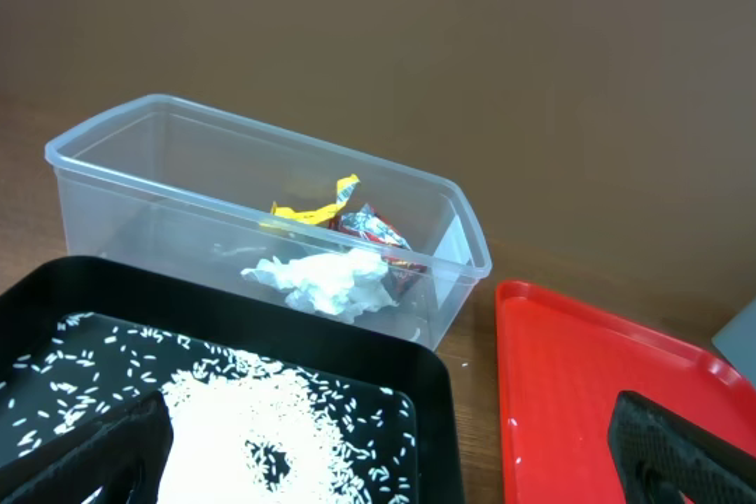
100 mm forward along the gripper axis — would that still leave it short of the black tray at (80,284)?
yep
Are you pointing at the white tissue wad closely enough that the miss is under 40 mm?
nope
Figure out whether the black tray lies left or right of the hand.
For alignment with the black tray, the direction of travel is left.
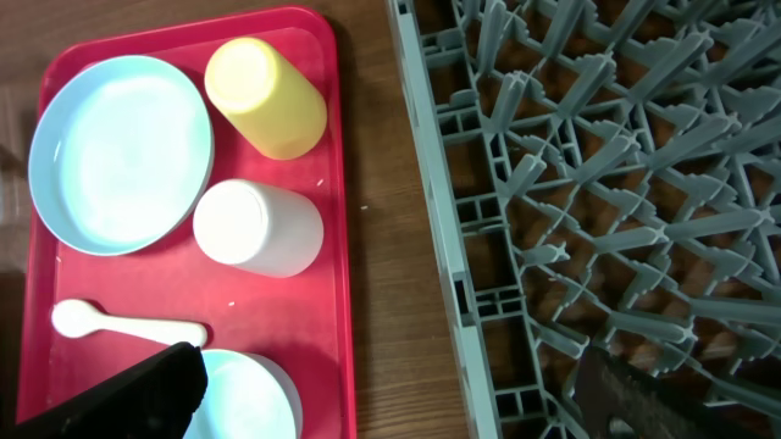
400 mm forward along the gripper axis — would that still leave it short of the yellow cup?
nope
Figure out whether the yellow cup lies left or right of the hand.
For alignment with the yellow cup, the direction of travel is left.
